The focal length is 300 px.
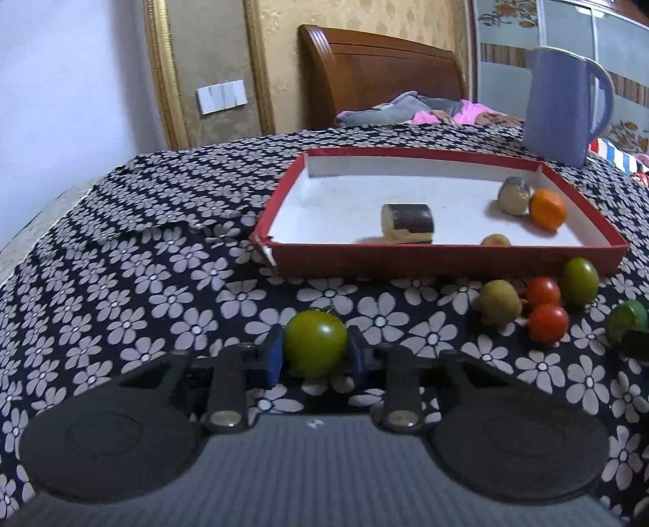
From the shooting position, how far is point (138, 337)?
7.05 inches

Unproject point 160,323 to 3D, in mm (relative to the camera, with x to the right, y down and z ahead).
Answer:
(-109, 46, 190)

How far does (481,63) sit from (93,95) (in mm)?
3696

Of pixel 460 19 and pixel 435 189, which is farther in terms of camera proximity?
pixel 460 19

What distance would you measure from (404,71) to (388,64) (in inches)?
6.71

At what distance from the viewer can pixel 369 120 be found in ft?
3.615

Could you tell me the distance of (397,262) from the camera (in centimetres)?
18.9

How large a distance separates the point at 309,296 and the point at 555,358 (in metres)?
0.164

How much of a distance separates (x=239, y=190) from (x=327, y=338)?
11.01 inches

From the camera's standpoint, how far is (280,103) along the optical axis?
1.068 metres

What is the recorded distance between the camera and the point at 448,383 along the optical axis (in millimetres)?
75

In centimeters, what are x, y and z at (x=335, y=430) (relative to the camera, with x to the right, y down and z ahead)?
(0.4, 3.7, 5.8)

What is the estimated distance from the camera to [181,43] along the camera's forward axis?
2.217 ft

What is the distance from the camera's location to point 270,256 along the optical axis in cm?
19.6

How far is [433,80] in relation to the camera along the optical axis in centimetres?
169.5

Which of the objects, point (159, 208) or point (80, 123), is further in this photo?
point (80, 123)

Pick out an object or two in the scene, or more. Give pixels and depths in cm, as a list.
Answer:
- flowered cloth (142, 263): 25.3 cm
- green tomato (316, 344): 12.9 cm
- wooden headboard (385, 77): 133.4 cm

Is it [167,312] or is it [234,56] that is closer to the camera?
[167,312]
